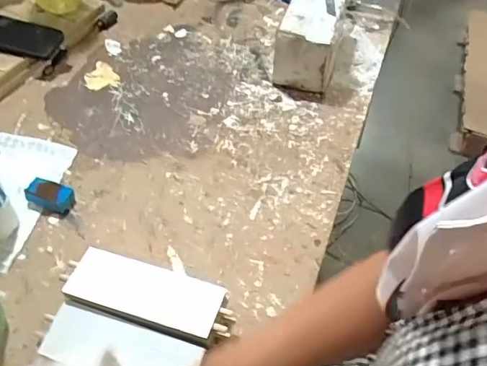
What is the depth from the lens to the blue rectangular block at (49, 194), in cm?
66.7
